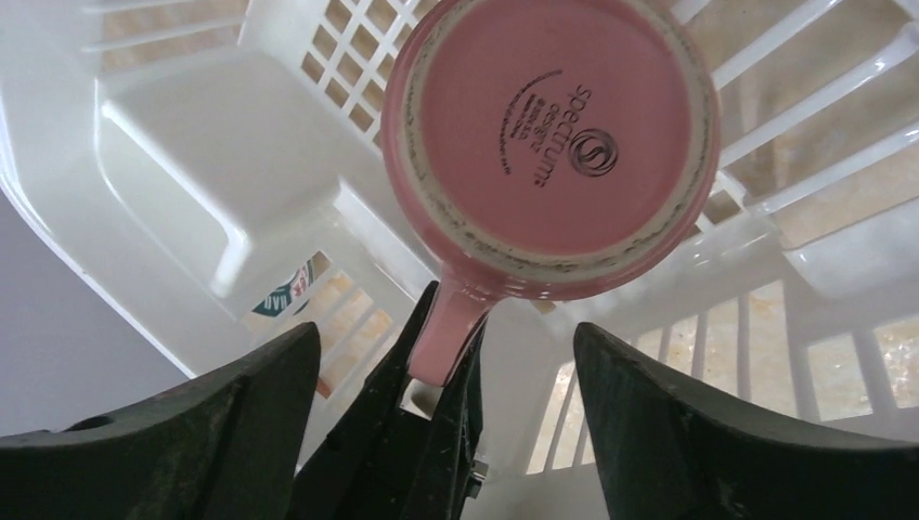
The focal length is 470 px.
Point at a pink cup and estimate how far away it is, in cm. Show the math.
Pixel: (549, 113)
Edge pixels: (398, 198), (717, 159)
Apparent size = √((717 − 398)² + (198 − 159)²) = 321 px
Physical size ≈ 7.7 cm
Depth = focal length × physical size / apparent size = 470 × 7.7 / 321 = 11.3 cm
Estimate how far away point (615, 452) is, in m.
0.11
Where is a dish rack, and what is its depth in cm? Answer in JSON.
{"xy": [193, 176], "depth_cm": 23.1}
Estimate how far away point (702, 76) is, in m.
0.11
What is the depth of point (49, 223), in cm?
23.6
